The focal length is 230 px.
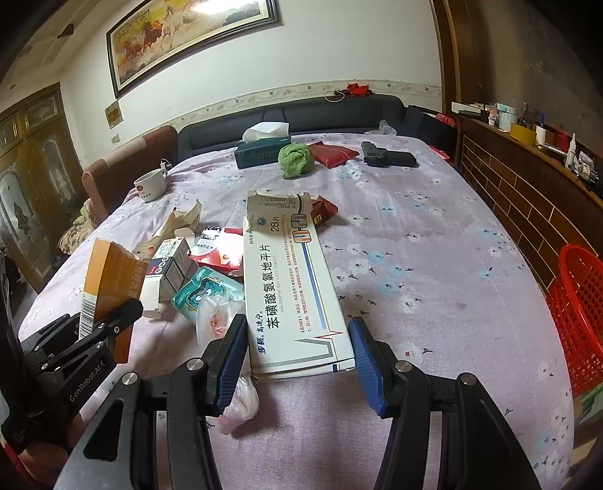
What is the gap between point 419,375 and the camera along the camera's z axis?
0.067m

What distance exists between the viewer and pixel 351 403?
134mm

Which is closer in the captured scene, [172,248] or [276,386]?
[276,386]

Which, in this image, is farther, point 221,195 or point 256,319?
point 221,195

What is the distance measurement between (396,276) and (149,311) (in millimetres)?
255

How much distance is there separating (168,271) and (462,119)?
4.530 feet

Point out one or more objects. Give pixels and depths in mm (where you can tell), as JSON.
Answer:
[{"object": "red plastic basket", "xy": [580, 313]}, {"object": "flowered purple cloth", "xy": [433, 264], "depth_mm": 216}, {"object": "white medicine box", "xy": [290, 287], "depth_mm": 126}, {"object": "red pouch", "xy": [334, 153], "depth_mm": 478}]

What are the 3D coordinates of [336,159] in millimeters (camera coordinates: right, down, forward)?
(85, -218, 461)

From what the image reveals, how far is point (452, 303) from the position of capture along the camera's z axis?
0.176 m

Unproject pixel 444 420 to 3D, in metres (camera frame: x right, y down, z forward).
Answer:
(0.052, 0.057, 0.055)

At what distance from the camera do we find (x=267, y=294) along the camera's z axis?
123mm

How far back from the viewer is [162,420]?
5.07 inches

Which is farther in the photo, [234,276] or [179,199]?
[179,199]

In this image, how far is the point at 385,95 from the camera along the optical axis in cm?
120.5

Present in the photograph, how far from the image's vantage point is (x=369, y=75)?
3.956ft

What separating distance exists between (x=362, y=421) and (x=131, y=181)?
1.943 m

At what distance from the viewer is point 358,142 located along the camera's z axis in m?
0.562

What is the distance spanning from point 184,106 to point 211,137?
1.891ft
